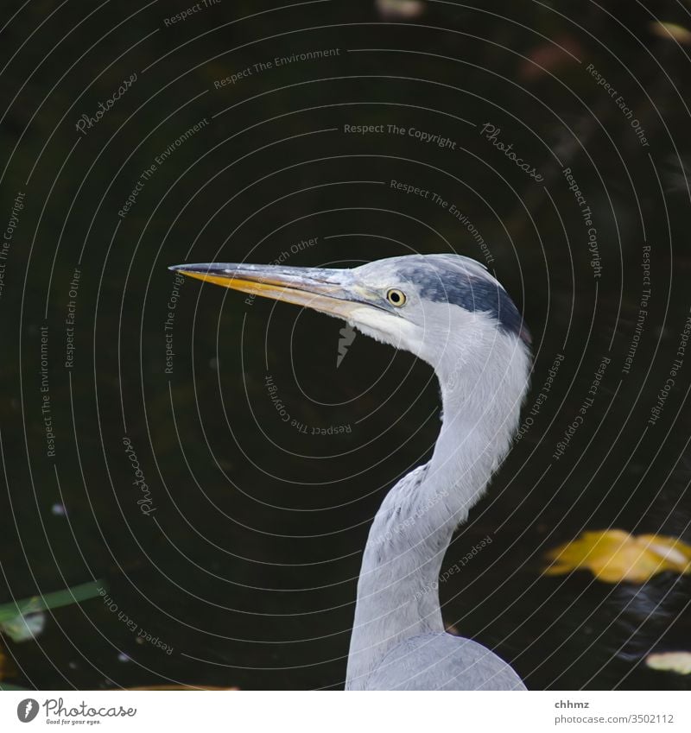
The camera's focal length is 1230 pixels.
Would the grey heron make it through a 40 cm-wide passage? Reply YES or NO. YES.
